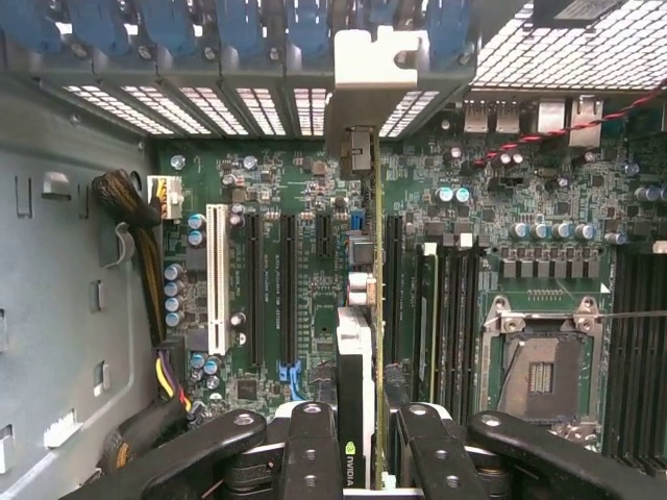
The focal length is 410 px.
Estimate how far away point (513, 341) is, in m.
0.250
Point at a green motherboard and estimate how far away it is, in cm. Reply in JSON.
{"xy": [282, 188], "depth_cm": 24.1}
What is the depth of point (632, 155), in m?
0.246
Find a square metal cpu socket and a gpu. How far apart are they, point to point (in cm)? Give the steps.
Square metal cpu socket: pixel (539, 376), depth: about 25.4 cm
Gpu: pixel (356, 355), depth: about 12.7 cm
Offset across the image: about 12.9 cm
Depth offset = 25.4 - 12.7 = 12.7 cm
Straight-line distance = sqrt(offset across the image^2 + depth offset^2) = sqrt(12.9^2 + 12.7^2) = 18.1 cm
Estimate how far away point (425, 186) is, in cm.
24.3
